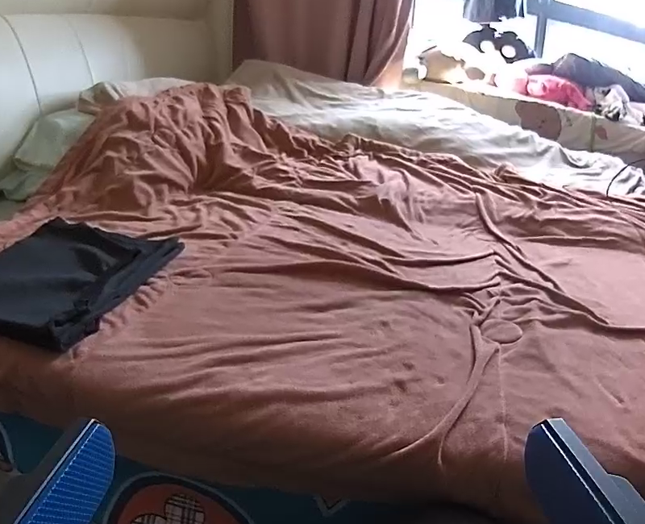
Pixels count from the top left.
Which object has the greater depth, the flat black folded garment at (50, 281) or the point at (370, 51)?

the point at (370, 51)

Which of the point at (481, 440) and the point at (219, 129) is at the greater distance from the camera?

the point at (219, 129)

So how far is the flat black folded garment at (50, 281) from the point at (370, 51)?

1551 mm

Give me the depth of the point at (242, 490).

418 mm

